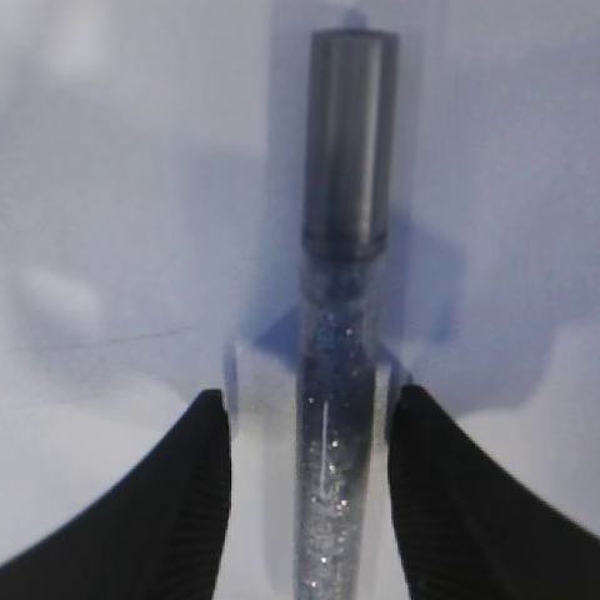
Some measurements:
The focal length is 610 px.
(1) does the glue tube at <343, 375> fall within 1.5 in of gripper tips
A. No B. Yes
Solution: B.
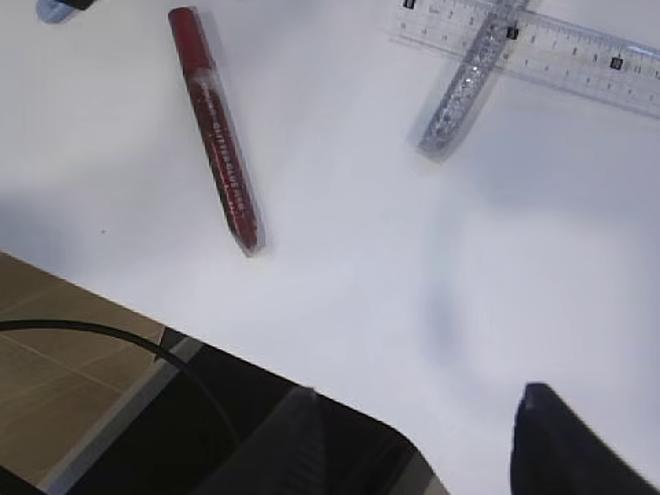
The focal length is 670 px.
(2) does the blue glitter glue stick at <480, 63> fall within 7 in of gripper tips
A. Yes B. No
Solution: B.
